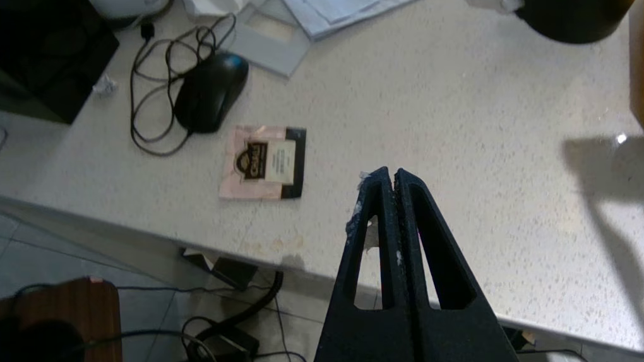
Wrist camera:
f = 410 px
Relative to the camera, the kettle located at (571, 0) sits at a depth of 0.46 m.
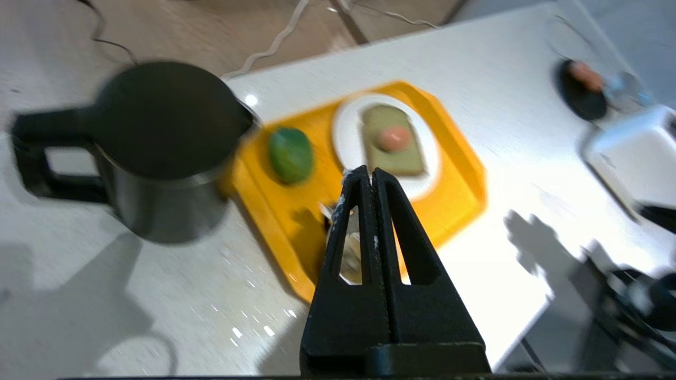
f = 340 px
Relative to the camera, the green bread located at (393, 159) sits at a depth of 0.57 m.
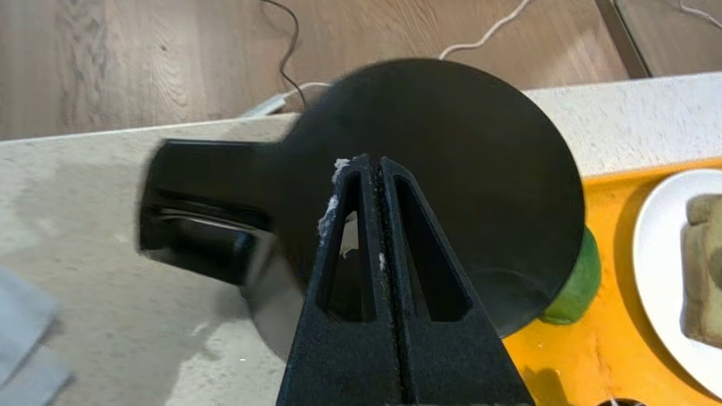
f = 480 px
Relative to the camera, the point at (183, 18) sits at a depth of 1.36 m.
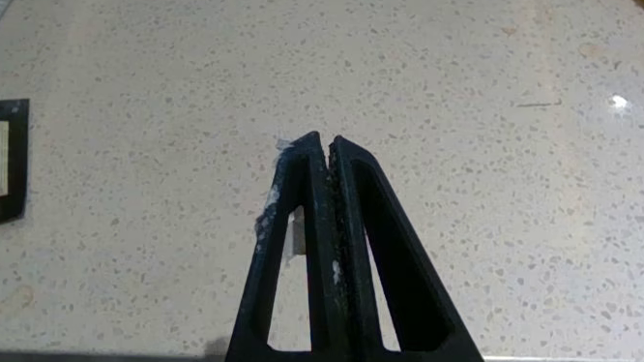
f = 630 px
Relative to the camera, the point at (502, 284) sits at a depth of 0.32 m.
